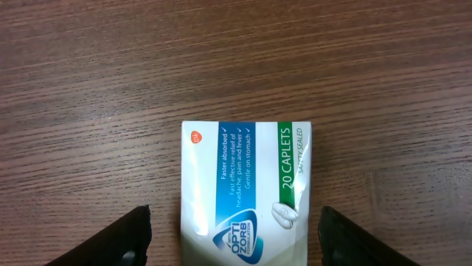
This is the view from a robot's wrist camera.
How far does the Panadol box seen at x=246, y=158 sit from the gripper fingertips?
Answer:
2.6 centimeters
